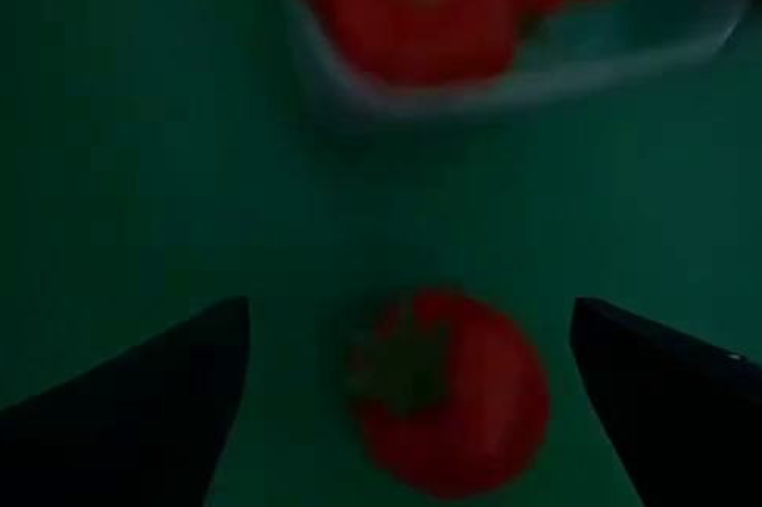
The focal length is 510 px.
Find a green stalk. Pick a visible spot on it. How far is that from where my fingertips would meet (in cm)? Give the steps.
Where the fingertips would meet: at (416, 316), depth ≈ 10.9 cm
Green stalk: at (403, 367), depth ≈ 15.6 cm
Forward = object depth - fingertip depth = 15.6 - 10.9 = 4.7 cm
Right of the fingertips ≈ 0.0 cm
Down from the fingertips ≈ 2.4 cm
Distance = √(forward² + right² + down²) = √(4.7² + 0.0² + 2.4²) = 5.3 cm
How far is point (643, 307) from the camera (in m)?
0.236
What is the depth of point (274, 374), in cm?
19.5
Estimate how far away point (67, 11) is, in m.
0.187
